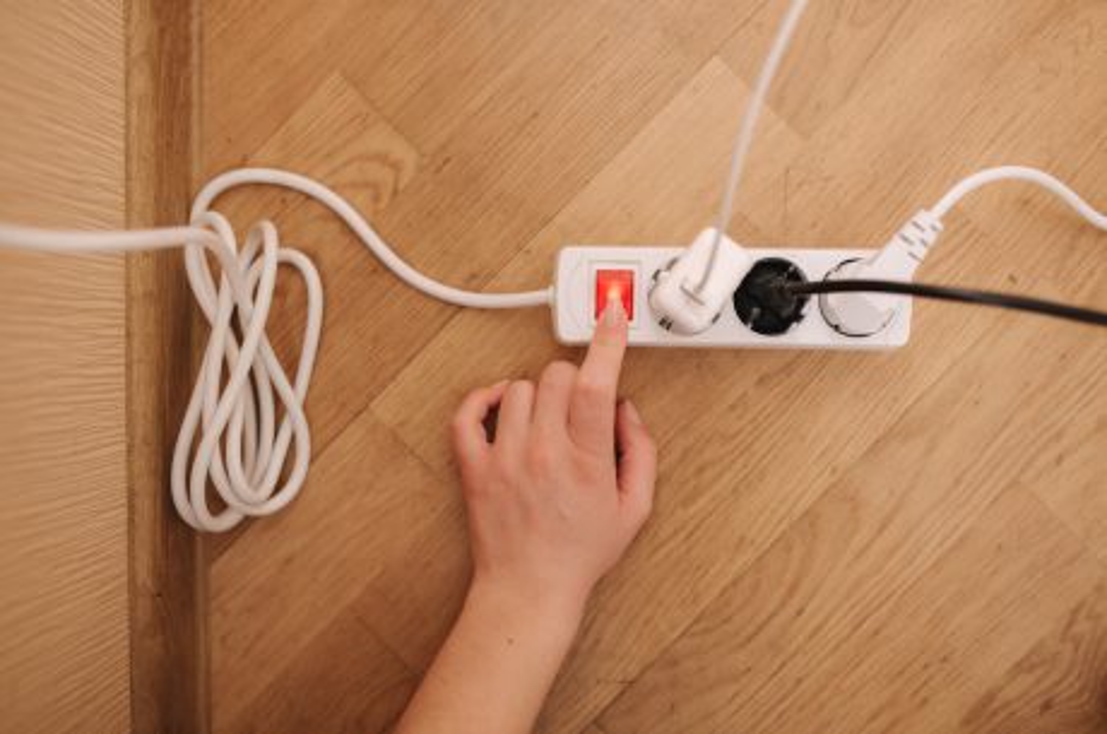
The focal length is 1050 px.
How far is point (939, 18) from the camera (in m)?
0.616
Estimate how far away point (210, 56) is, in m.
0.627
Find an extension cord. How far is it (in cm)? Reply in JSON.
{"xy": [725, 328], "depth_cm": 56.9}
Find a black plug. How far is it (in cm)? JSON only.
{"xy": [771, 297], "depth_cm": 55.3}
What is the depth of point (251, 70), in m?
0.628
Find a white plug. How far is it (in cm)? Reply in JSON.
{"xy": [879, 268], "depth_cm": 52.2}
